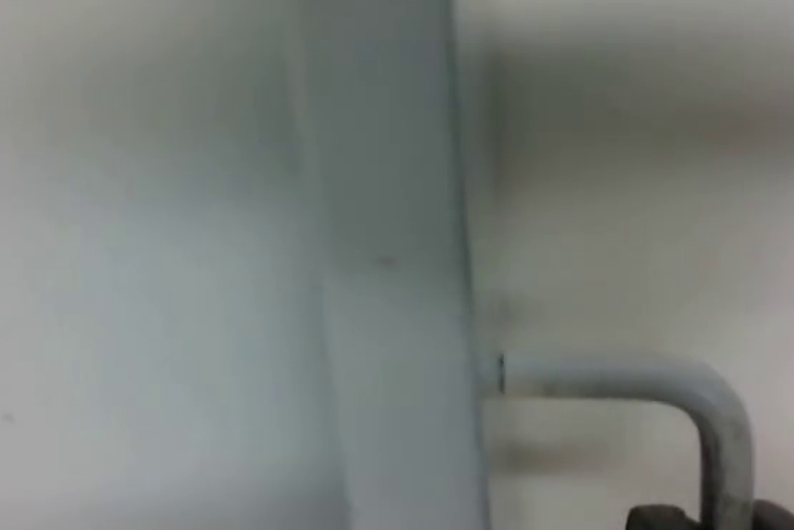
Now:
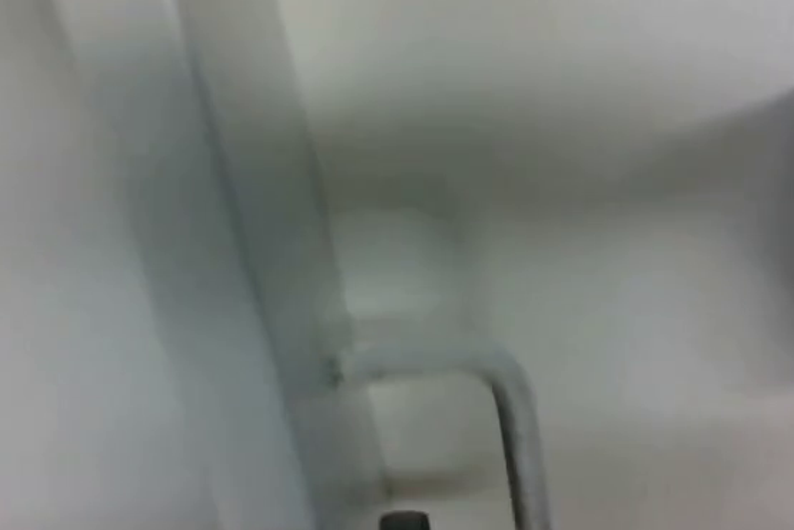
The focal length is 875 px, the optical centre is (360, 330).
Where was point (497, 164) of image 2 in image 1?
[681, 69]
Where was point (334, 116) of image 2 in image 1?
[482, 3]
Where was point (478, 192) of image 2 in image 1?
[653, 104]
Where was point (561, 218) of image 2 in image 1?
[755, 140]
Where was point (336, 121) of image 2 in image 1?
[485, 9]
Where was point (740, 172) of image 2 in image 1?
out of view
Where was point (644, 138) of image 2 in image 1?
out of view
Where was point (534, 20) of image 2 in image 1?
out of view
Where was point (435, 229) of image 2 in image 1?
[593, 148]
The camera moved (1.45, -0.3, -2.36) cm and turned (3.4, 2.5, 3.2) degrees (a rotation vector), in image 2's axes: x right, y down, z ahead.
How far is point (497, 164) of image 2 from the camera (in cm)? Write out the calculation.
Match in image 1: (681, 69)
Lens distortion: small
Corrected for the turn = (681, 69) rotated by (-3.4, -2.5, -3.2) degrees = (620, 112)
Disparity in x = 620 - 497 = 123 px
Pixels from centre = 620 - 360 = 260 px
Depth = (focal length * move right - pixels from centre * move ahead) / disparity = (875 * 1.45 - 260 * (-2.36)) / 123 = (1268.75 - (-613.6)) / 123 = 1882.35 / 123 = 15.3 cm
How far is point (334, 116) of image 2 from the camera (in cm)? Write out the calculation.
Match in image 1: (482, 3)
Lens distortion: small
Corrected for the turn = (482, 3) rotated by (-3.4, -2.5, -3.2) degrees = (425, 57)
Disparity in x = 425 - 334 = 91 px
Pixels from centre = 425 - 360 = 65 px
Depth = (focal length * move right - pixels from centre * move ahead) / disparity = (875 * 1.45 - 65 * (-2.36)) / 91 = (1268.75 - (-153.4)) / 91 = 1422.15 / 91 = 15.6 cm
